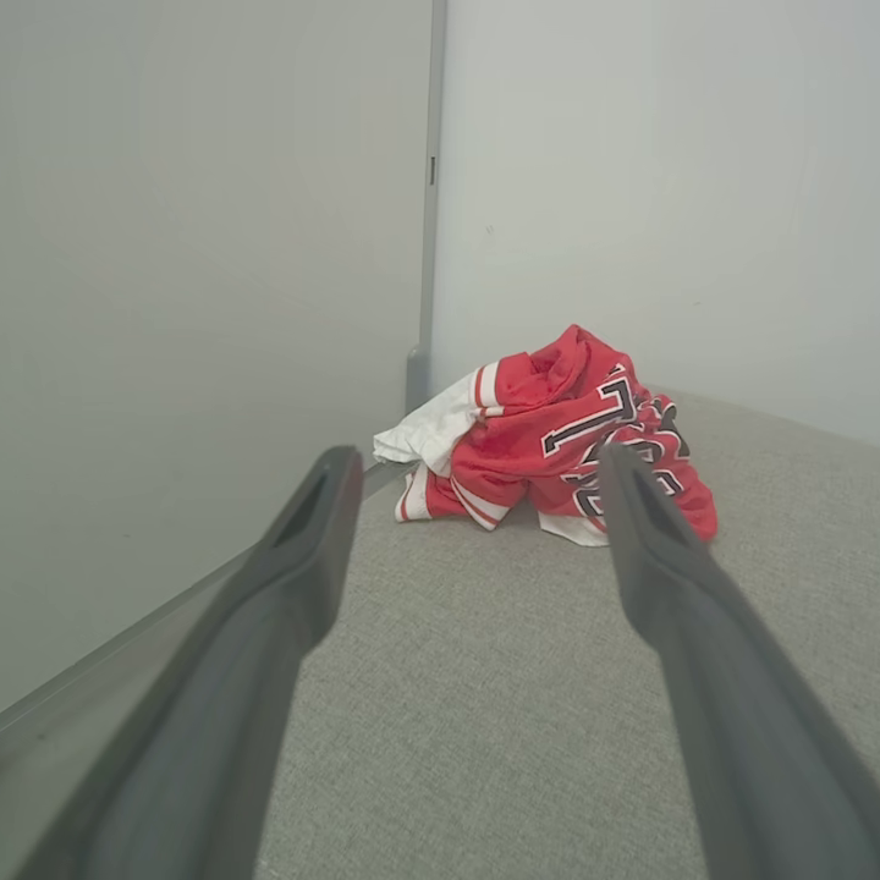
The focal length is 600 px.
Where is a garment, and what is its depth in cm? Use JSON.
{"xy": [507, 435], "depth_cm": 34.6}
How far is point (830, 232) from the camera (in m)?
0.60
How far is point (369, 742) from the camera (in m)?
0.25
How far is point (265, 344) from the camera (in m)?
0.67
